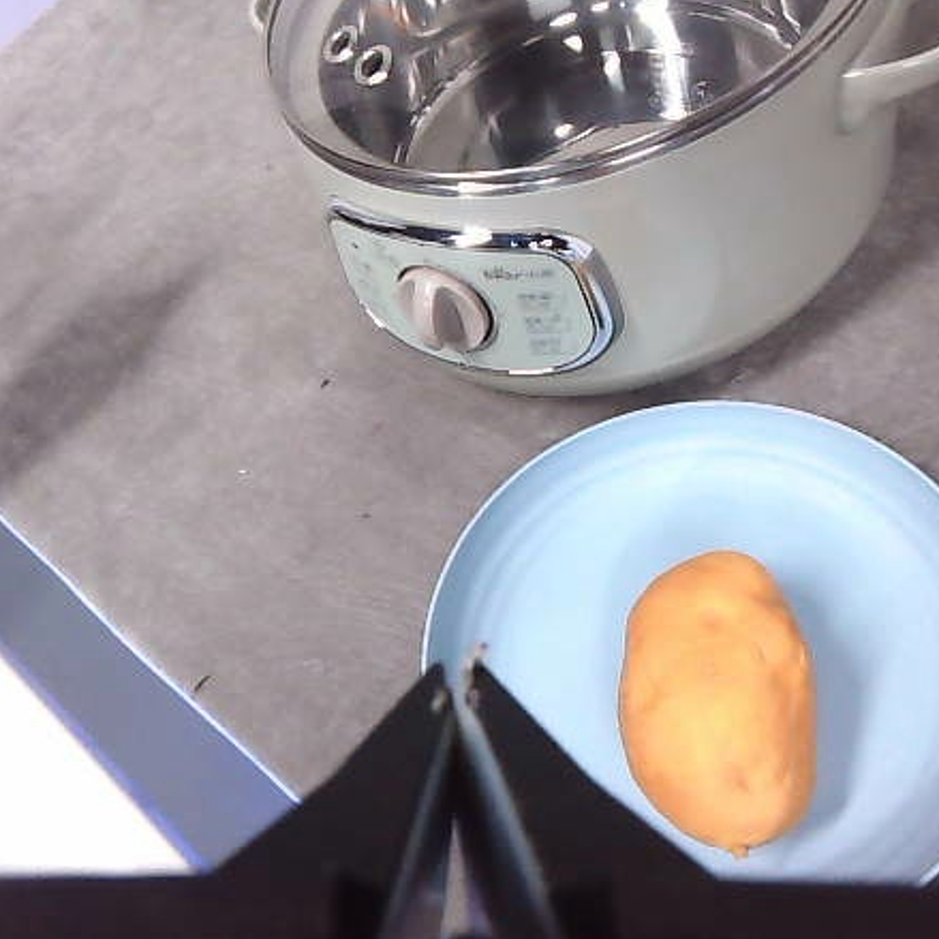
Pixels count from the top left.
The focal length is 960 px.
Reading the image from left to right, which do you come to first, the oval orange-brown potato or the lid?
the lid
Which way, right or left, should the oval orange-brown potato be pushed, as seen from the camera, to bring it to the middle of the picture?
left
